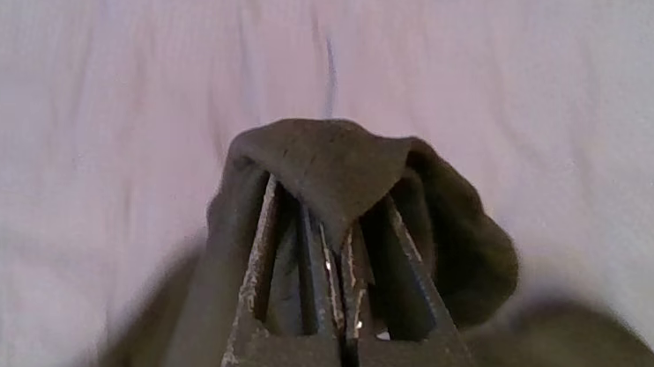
<question>camera to the spot at (127, 187) distance pls
Use centimeters.</question>
<answer>41.5 cm</answer>
<question>Distance of the spot at (67, 252) from the lens, in centimeters?</question>
<answer>41.0 cm</answer>
<question>Quick one: depth of the spot at (368, 63), in centimeters?</question>
<answer>42.8 cm</answer>
